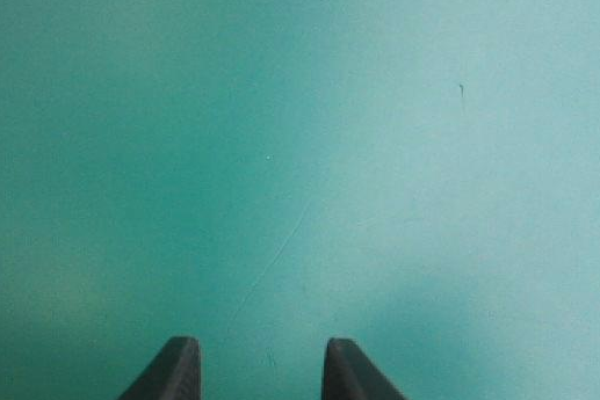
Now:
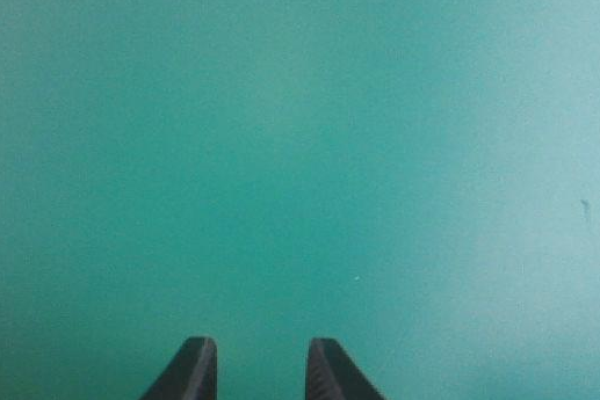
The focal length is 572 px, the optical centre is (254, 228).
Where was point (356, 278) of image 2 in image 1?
[267, 161]
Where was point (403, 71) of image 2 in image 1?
out of view
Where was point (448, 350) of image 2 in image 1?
[347, 217]
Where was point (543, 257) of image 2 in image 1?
[425, 136]
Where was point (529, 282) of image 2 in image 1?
[413, 156]
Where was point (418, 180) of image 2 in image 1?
[322, 71]
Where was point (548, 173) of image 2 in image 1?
[430, 65]
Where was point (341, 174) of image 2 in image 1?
[252, 65]
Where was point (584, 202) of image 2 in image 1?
[457, 89]
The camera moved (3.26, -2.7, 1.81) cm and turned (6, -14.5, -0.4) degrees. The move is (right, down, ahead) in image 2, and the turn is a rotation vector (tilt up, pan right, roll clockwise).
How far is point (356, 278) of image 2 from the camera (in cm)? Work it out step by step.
Match in image 1: (267, 161)
Lens distortion: small
With the camera's turn undone = (267, 161) rotated by (-6, 14.5, 0.4) degrees = (416, 221)
Disparity in x = 416 - 356 = 60 px
Pixels from centre = 416 - 254 = 162 px
Depth = (focal length × move right - pixels from centre × move ahead) / disparity = (572 × 3.26 - 162 × 1.81) / 60 = (1864.72 - 293.22) / 60 = 1571.5 / 60 = 26.2 cm
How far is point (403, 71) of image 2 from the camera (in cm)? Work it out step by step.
Match in image 1: out of view, so can't triangulate
Estimated depth ≈ 27.2 cm
